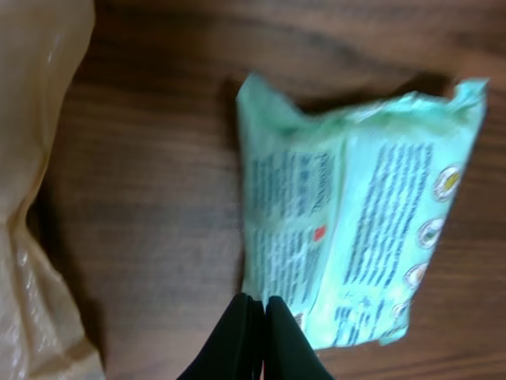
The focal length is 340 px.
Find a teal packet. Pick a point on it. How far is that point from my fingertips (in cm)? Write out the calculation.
Where the fingertips would meet: pixel (254, 312), depth ~ 9.5 cm
Teal packet: pixel (354, 169), depth ~ 10.4 cm
Ahead = object depth - fingertip depth = 10.4 - 9.5 = 0.9 cm
Right of the fingertips ~ 3.0 cm
Down from the fingertips ~ -4.0 cm
Distance = sqrt(ahead**2 + right**2 + down**2) = sqrt(0.9**2 + 3.0**2 + (-4.0)**2) = 5.1 cm
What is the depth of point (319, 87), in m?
0.119
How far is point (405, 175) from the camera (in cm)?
10.7
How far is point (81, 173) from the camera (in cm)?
12.1
